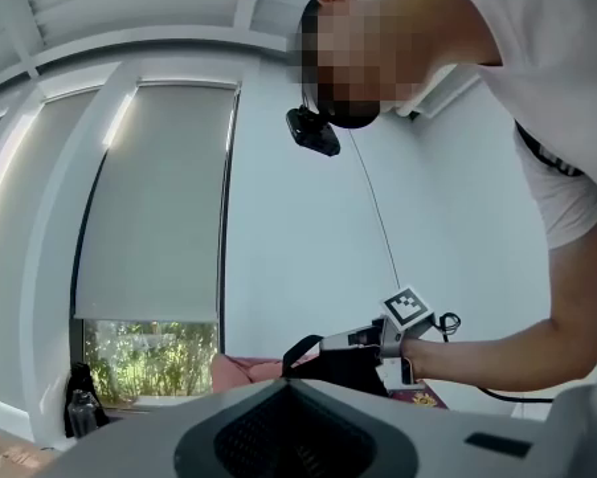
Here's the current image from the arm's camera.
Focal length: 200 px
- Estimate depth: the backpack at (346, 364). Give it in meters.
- 0.277 meters
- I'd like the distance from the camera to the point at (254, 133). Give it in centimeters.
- 98.6 centimeters
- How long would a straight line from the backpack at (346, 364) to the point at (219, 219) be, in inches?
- 35.9 inches
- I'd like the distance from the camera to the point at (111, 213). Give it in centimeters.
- 81.1 centimeters
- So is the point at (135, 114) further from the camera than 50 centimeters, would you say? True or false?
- true
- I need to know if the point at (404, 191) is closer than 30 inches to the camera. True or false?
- false
